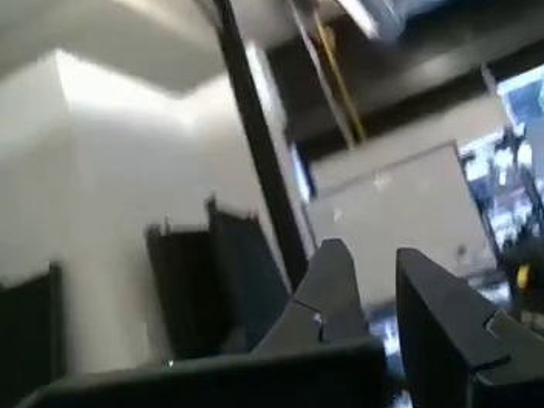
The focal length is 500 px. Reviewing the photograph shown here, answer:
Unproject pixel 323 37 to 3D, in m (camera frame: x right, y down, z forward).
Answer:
(0.414, -1.315, 3.910)

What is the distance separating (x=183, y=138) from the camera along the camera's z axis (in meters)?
3.984

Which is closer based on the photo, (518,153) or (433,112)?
(518,153)

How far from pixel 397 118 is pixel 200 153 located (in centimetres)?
153.2

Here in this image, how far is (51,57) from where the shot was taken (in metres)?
3.668

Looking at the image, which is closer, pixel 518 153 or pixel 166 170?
pixel 518 153

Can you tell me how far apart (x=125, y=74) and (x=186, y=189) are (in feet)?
3.425

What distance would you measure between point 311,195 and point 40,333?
1965mm

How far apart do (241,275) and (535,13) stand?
262.4cm

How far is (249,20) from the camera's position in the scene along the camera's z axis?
3796mm

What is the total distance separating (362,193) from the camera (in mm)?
3628

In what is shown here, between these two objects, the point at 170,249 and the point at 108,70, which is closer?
the point at 170,249

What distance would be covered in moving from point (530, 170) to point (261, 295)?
1.889 metres

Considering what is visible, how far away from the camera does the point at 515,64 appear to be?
10.696ft

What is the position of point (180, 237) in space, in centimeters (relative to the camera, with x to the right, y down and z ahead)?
(-56.3, 20.7, 333.9)

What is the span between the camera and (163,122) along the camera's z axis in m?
3.946

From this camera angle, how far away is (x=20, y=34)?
3462 mm

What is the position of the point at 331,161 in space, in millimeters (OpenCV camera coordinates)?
(469, -330, 3862)

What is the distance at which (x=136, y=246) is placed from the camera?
3.403 metres

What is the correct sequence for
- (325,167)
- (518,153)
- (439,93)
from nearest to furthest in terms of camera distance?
(518,153) < (439,93) < (325,167)

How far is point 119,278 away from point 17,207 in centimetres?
92.4

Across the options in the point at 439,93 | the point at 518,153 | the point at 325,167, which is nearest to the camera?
the point at 518,153

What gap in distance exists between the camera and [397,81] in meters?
3.642
